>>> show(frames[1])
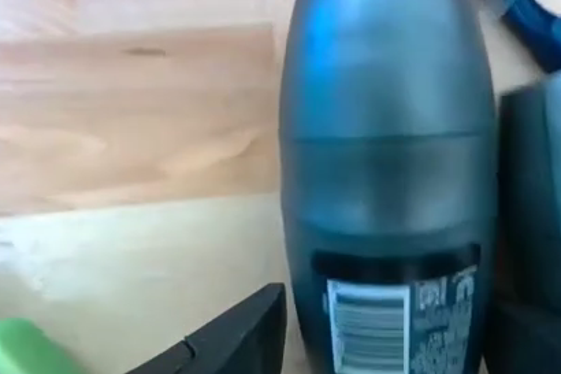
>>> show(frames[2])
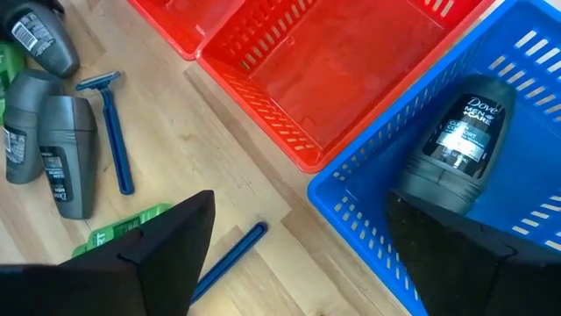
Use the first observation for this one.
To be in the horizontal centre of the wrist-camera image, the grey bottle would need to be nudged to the left.
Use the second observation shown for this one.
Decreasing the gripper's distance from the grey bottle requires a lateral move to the left.
